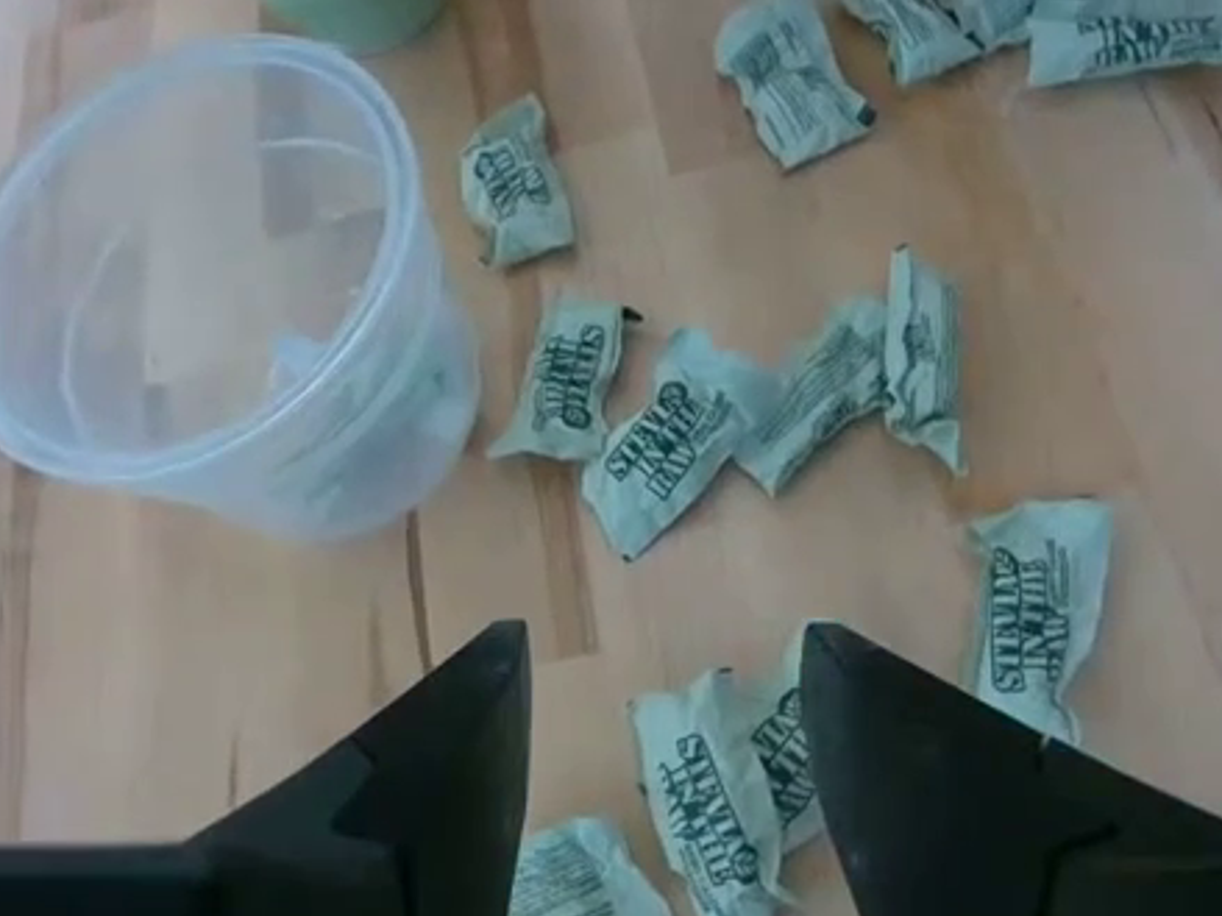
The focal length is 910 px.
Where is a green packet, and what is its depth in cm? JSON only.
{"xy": [513, 190], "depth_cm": 26.9}
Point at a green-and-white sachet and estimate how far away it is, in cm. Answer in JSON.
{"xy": [1045, 538], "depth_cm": 20.2}
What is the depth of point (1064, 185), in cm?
23.7
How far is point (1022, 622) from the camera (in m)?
0.195
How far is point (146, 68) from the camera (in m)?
0.201
